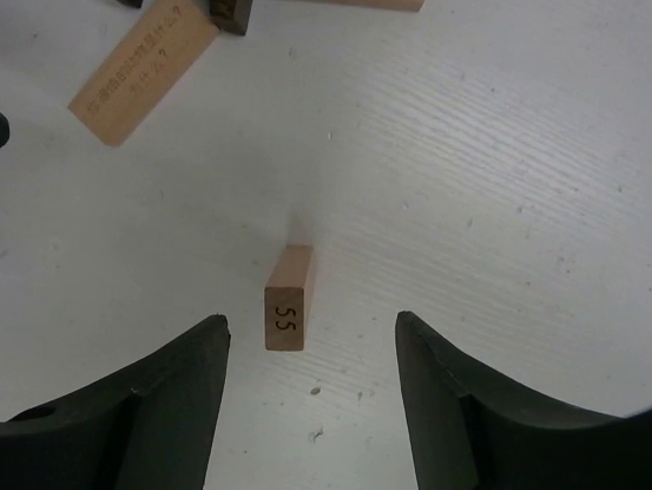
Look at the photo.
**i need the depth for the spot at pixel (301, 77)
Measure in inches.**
The spot at pixel (301, 77) sits about 8.7 in away.

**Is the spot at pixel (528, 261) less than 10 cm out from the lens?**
No.

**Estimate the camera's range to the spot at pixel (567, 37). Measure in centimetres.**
About 21.6 cm from the camera.

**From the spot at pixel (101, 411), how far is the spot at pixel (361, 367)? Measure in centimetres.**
My estimate is 19.1 cm.

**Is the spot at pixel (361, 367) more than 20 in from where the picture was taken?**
No.

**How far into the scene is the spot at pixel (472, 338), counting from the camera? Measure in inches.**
Around 9.7 in.

